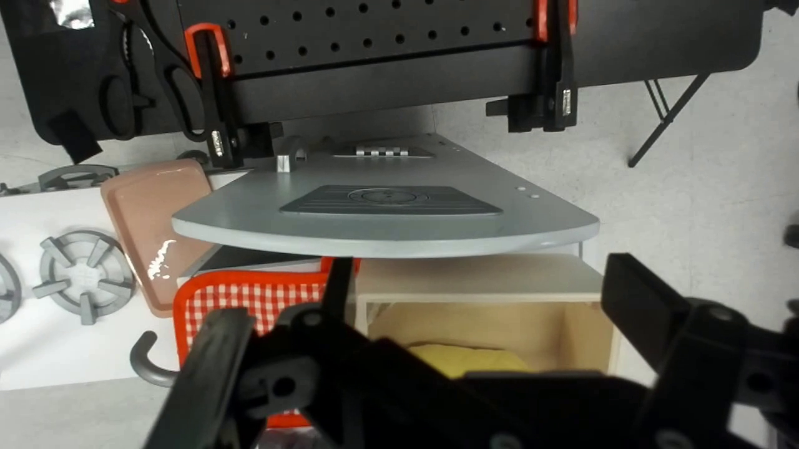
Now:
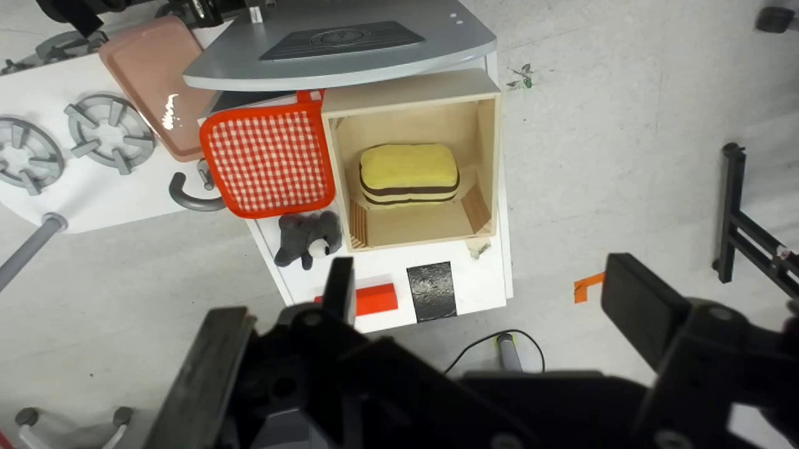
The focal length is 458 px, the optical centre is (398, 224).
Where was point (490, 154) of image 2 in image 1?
hidden
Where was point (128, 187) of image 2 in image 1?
[87, 340]
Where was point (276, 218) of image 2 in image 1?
hidden
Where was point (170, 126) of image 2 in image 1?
[155, 275]
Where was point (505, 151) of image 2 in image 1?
hidden
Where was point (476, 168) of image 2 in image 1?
hidden
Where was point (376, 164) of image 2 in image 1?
hidden
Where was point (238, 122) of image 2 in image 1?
[233, 288]
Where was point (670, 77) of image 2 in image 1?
[700, 282]
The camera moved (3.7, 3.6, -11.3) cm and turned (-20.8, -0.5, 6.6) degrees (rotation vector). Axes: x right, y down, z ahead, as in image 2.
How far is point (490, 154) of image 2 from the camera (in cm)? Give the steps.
Same point in image 1: hidden, so can't triangulate
Estimated depth ≈ 36.5 cm
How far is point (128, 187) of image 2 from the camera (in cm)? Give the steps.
Same point in image 1: (87, 340)
Lens distortion: small
Without the rotation = (87, 340) rotated by (20.8, 0.5, -6.6) degrees = (109, 205)
Shift in x = 109 - 128 = -19 px
Pixels from centre = 109 - 398 = -289 px
Depth = (focal length × move right - pixels from centre × move ahead) / shift = (458 × 3.7 - (-289) × (-11.3)) / (-19) = (1694.6 - 3265.7) / (-19) = -1571.1 / (-19) = 82.7 cm
